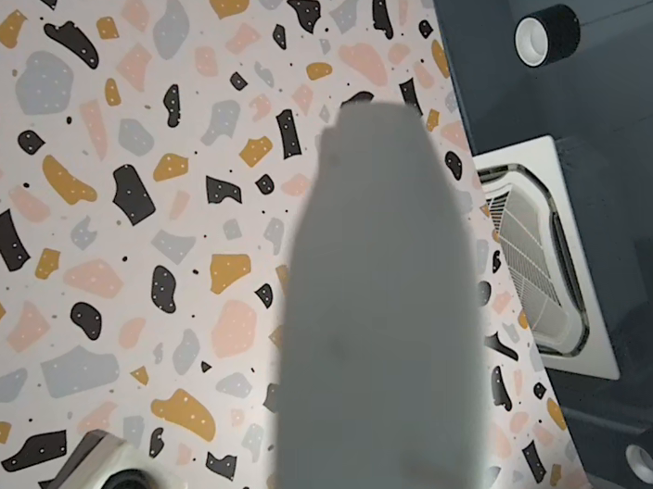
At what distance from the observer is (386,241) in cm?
6.7

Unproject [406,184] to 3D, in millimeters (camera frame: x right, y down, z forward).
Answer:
(10, -6, 73)

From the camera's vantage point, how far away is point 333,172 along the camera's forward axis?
7.7 centimetres

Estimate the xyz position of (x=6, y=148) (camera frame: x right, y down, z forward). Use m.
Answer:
(-0.303, -0.085, 0.617)

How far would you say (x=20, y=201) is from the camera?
0.621 metres

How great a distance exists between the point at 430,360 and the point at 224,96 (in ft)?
2.222

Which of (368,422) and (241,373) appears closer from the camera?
(368,422)

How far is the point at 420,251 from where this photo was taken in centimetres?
6.6

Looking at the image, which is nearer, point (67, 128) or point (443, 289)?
point (443, 289)

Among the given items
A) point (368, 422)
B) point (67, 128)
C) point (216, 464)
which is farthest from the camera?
point (216, 464)

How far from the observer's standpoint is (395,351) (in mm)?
62

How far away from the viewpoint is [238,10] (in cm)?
71.1

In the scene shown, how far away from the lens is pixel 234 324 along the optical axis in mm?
707

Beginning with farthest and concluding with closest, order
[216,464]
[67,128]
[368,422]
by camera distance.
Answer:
[216,464] > [67,128] > [368,422]

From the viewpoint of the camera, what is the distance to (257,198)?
722 millimetres

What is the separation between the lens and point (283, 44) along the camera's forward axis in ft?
2.412

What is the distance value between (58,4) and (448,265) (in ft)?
2.203

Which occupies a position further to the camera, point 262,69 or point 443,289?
point 262,69

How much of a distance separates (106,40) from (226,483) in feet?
1.504

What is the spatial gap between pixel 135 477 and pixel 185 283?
47.6cm

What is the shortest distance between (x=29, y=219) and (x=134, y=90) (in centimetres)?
16.1

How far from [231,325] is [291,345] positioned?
25.72 inches

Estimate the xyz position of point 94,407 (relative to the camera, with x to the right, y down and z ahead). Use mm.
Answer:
(-232, 155, 642)
